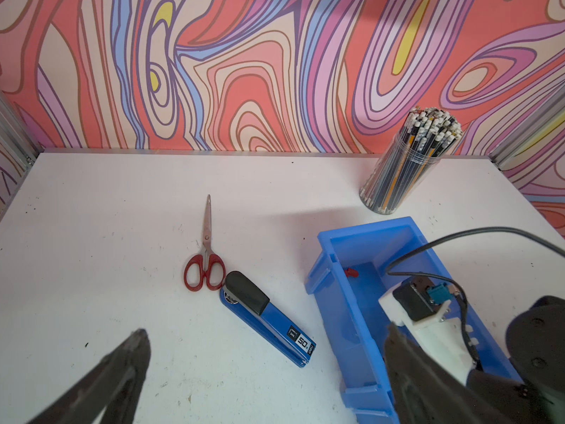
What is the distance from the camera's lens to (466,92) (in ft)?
1.895

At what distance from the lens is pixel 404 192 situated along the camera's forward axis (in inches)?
18.53

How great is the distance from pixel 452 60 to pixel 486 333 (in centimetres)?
49.2

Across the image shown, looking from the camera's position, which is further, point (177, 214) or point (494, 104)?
point (494, 104)

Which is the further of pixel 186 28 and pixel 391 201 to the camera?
pixel 391 201

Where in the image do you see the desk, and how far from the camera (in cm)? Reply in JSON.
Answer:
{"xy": [88, 238], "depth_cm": 36.2}

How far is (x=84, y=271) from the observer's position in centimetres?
33.4

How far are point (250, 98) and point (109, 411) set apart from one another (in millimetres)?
496

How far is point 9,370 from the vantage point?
257 mm

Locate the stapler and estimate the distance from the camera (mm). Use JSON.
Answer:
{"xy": [267, 320], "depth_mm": 308}

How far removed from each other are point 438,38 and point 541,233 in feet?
1.523

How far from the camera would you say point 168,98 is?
44.4 cm

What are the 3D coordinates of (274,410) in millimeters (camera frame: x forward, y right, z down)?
(295, -12, 229)

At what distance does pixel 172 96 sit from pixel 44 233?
0.310 meters

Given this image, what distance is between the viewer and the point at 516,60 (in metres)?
0.542

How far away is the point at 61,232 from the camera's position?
1.173ft

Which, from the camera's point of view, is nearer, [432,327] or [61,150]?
[432,327]

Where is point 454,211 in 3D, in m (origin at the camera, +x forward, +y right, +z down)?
(0.566, 0.383, -0.002)

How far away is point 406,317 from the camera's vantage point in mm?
248
